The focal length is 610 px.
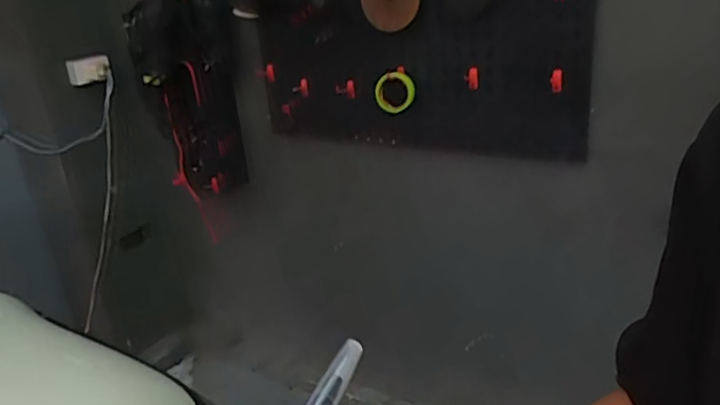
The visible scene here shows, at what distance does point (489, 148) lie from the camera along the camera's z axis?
4.481ft

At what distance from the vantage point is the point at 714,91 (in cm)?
143.4

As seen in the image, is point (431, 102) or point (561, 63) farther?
point (431, 102)

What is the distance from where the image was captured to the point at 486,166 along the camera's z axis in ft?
4.471

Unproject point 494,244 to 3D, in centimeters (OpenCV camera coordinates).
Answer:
(32.7, 10.3, 147.7)

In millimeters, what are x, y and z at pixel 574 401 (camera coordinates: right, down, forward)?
(609, 565, 1722)

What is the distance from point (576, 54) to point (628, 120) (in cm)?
21.9

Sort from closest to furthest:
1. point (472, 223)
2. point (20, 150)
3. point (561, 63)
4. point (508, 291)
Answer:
point (561, 63) < point (472, 223) < point (508, 291) < point (20, 150)

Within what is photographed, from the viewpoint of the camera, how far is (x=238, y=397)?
6.779 ft

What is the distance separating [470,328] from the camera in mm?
1688

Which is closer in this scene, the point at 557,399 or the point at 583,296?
the point at 583,296

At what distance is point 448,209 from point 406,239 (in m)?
0.127

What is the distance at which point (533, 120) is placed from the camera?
1350 mm

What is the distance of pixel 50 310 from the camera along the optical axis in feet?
7.646

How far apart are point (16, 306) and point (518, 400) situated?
1371 mm

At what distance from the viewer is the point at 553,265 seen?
1493mm

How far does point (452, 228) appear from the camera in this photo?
1447 millimetres

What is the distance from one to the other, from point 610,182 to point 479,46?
1.456 ft

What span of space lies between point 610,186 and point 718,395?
1243 mm

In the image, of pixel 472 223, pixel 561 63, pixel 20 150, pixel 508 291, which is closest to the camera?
pixel 561 63

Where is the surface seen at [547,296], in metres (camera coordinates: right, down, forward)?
(0.488, 0.246, 1.580)

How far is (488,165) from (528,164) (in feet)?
0.292
